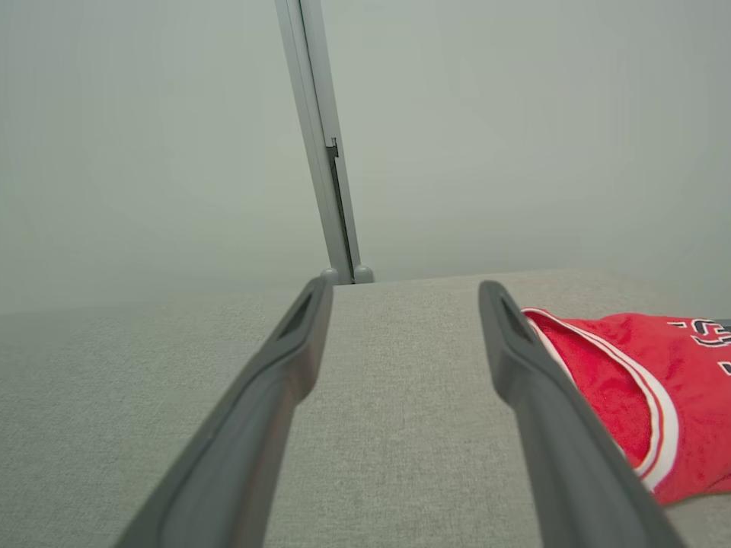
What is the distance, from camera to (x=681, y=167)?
579 mm

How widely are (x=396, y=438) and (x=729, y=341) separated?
0.291 meters

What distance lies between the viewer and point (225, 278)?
82.9cm

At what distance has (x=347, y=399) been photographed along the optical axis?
30.2 centimetres

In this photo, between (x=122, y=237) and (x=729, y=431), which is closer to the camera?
(x=729, y=431)

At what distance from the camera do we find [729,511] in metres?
0.185

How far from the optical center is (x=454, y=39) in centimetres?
54.8

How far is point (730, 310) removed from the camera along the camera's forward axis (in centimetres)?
69.8

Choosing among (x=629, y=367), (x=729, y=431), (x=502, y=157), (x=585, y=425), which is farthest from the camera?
(x=502, y=157)

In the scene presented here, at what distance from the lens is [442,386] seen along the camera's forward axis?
0.976 feet

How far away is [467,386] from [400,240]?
466 millimetres

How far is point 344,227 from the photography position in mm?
750

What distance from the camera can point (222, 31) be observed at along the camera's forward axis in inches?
23.42

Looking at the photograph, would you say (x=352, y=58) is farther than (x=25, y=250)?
No

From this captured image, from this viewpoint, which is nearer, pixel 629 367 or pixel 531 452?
pixel 531 452

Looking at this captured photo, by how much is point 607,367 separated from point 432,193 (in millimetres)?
474

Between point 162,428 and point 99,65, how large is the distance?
0.647 meters

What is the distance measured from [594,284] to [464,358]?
0.691 feet

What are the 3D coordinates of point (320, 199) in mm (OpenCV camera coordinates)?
(-83, -141, 714)

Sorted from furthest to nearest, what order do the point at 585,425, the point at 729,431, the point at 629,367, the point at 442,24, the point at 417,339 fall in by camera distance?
the point at 442,24 > the point at 417,339 > the point at 629,367 > the point at 729,431 > the point at 585,425

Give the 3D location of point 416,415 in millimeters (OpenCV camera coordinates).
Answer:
(38, 106, 278)

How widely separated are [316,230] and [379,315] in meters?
0.383

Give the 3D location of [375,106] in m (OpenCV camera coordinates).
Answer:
(0.017, -0.280, 0.615)
